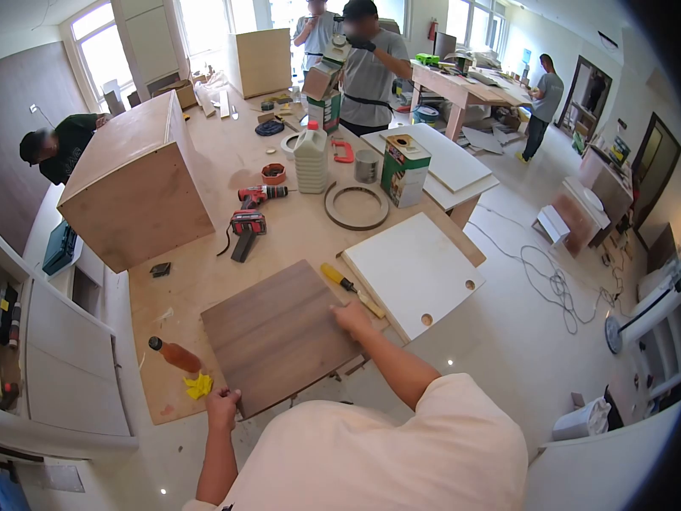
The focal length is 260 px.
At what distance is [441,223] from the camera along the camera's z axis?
0.926 meters

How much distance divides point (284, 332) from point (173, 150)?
1.917 ft

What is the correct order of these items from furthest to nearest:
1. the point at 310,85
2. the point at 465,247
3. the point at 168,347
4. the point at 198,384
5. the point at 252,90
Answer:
the point at 252,90
the point at 310,85
the point at 465,247
the point at 198,384
the point at 168,347

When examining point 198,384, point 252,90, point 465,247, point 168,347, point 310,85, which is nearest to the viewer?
point 168,347

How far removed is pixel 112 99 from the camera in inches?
72.68

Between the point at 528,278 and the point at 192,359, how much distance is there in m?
2.177

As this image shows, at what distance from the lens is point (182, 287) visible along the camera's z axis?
74.2cm

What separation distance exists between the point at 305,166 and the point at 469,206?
3.355ft

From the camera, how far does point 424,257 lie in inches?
31.68

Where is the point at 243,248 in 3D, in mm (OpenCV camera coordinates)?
(-311, -21, 806)

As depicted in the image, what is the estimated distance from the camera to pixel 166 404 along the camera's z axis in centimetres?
52.5

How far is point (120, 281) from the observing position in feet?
5.029

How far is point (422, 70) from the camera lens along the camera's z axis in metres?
2.291

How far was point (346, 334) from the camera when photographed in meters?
0.619

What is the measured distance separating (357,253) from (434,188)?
21.57 inches

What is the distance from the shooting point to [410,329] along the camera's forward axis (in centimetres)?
69.3

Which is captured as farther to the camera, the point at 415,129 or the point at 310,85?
the point at 415,129

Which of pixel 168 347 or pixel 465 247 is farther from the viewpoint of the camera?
pixel 465 247

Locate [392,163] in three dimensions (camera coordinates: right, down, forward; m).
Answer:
(0.193, -0.328, 0.895)

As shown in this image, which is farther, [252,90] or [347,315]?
[252,90]

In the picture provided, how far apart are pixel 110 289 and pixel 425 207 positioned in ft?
7.472

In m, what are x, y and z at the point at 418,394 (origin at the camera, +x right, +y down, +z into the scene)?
(0.152, 0.254, 0.423)

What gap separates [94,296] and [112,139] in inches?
57.14
